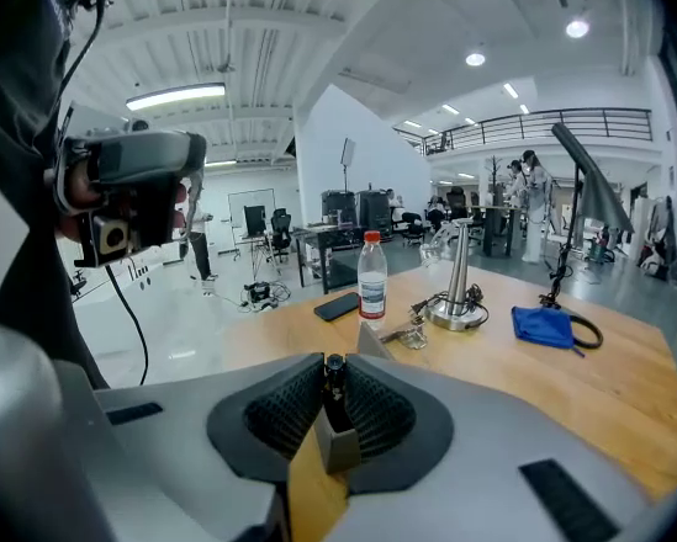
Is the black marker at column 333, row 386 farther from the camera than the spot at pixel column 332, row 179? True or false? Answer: False.
